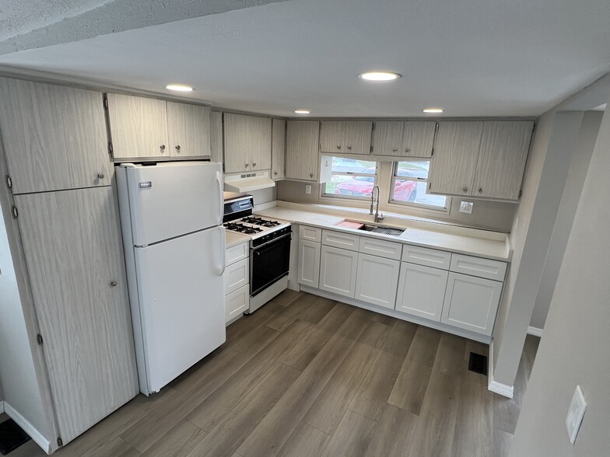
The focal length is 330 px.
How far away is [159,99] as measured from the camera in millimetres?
2270

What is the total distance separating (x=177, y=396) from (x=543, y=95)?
120 inches

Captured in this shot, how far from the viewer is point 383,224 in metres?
3.85

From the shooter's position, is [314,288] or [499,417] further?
[314,288]

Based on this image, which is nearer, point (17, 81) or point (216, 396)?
point (17, 81)

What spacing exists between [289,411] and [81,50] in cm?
238

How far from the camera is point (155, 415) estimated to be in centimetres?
227

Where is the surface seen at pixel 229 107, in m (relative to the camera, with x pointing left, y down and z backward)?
(0.72, -1.14, -3.08)

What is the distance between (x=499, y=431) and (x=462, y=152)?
2.37 m

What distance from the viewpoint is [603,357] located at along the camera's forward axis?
0.72 metres

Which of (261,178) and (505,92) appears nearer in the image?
(505,92)

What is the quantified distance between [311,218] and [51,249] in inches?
108

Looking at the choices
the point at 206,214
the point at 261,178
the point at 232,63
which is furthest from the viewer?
the point at 261,178

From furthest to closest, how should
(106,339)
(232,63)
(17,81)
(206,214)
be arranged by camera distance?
(206,214) → (106,339) → (17,81) → (232,63)

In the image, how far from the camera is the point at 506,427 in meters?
2.28

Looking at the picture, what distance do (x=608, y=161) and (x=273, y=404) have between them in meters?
2.37

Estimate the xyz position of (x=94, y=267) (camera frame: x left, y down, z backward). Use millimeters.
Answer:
(1289, 241, -1992)

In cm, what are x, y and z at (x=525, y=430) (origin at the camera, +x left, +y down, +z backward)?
(-82, 75, -121)

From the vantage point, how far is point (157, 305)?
225cm

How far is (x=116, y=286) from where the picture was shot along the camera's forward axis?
213 centimetres

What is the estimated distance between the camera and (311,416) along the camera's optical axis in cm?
231

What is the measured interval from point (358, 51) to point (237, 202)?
293cm

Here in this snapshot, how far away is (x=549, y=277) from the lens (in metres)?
3.17
